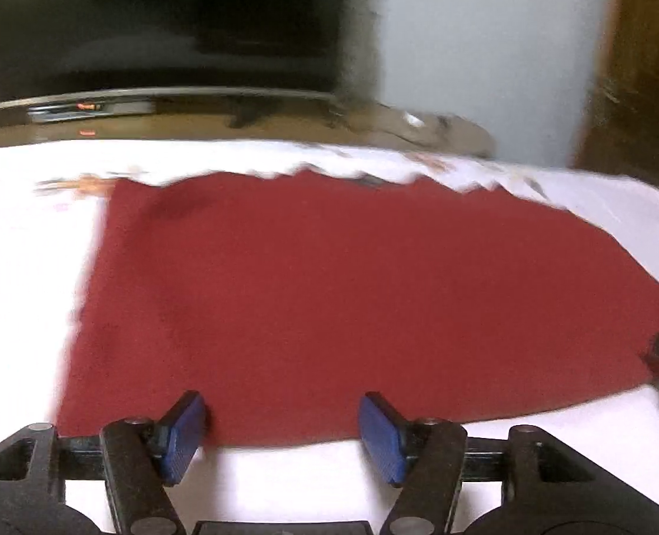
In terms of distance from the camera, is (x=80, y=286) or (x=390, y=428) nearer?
(x=390, y=428)

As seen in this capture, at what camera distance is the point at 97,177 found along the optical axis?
13.81 inches

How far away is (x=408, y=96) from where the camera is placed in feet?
4.108

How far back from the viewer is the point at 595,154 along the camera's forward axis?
4.290 feet

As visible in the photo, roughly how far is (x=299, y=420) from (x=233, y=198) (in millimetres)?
192

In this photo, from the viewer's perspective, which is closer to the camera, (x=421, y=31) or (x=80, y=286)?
(x=80, y=286)

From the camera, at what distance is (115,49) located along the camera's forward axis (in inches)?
30.09

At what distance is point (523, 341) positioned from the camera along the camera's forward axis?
0.230 meters

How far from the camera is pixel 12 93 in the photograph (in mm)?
733

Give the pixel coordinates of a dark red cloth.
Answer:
[342, 301]

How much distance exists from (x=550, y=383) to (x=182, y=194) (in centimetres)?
26.9

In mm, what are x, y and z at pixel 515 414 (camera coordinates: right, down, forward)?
(89, 67, 185)

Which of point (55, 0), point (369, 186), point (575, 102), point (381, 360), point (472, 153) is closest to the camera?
point (381, 360)

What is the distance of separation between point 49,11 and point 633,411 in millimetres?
1086

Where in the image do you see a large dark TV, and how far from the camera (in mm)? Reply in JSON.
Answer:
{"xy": [95, 7], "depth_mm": 701}

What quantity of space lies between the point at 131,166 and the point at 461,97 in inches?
46.39

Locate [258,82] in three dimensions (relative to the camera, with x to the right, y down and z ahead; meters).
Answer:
(-0.146, -0.403, 0.888)

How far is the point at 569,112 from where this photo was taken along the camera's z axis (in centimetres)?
136.4

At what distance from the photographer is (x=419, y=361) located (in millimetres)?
207
